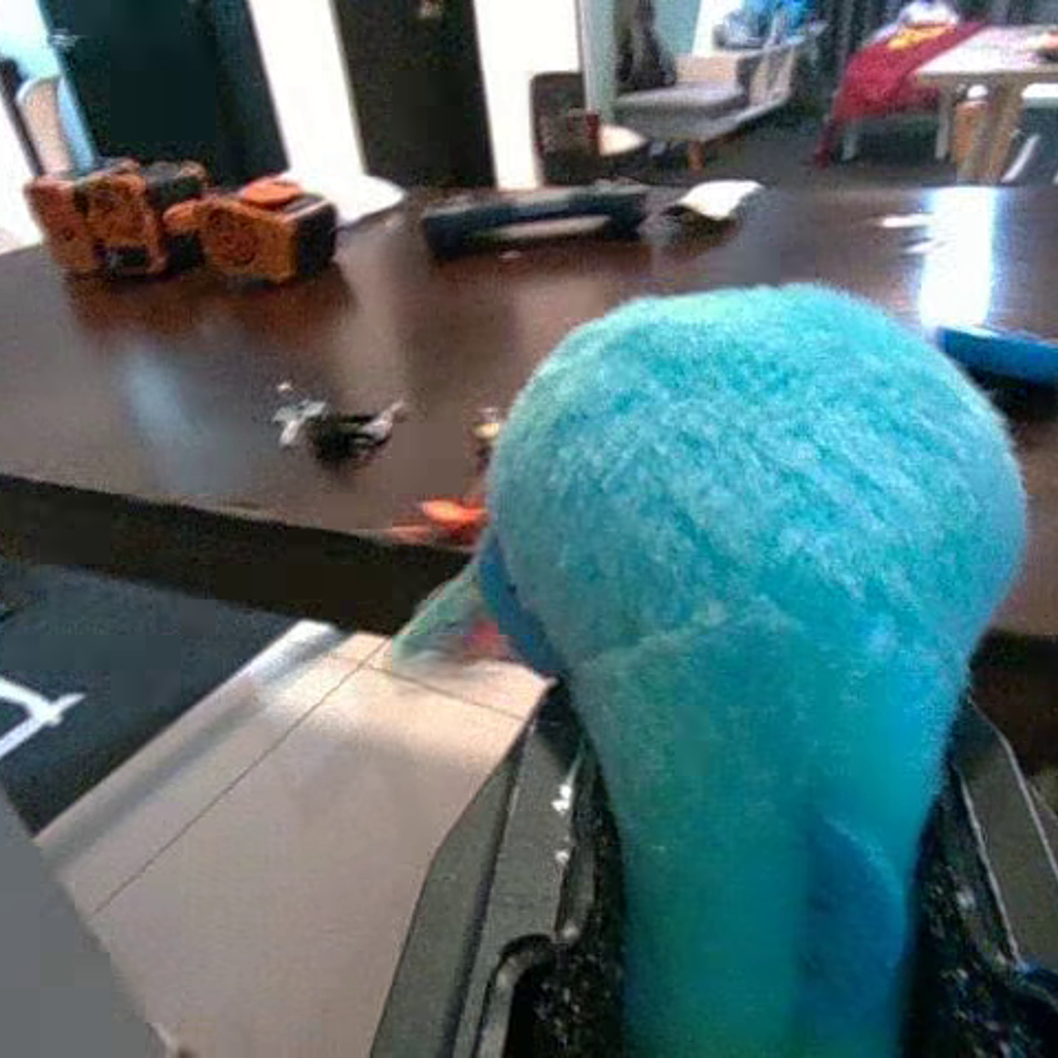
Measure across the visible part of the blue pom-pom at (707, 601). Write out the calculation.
Physical span ≈ 5.9 cm
Endpoints: (628, 913), (788, 286)
Span in pixels = √((788 - 628)² + (913 - 286)²) = 647 px
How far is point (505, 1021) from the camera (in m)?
0.064
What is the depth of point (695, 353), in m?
0.082
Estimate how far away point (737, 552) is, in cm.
7.2
